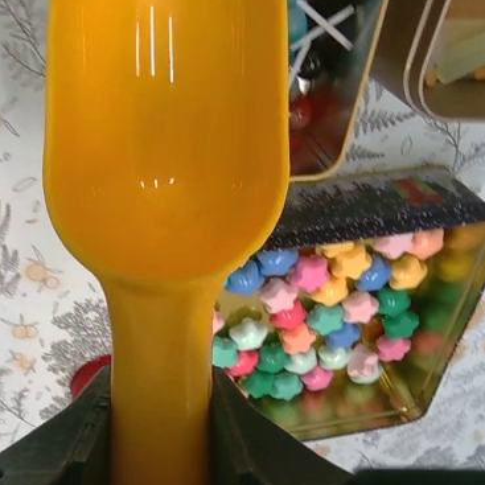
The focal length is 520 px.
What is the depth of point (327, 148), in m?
0.225
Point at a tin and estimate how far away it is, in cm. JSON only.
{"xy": [366, 197], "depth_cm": 26.5}
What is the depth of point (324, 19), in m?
0.208
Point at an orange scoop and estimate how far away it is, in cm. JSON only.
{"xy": [165, 144], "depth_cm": 10.5}
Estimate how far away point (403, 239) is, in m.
0.291
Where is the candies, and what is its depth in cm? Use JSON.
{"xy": [327, 316], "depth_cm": 32.7}
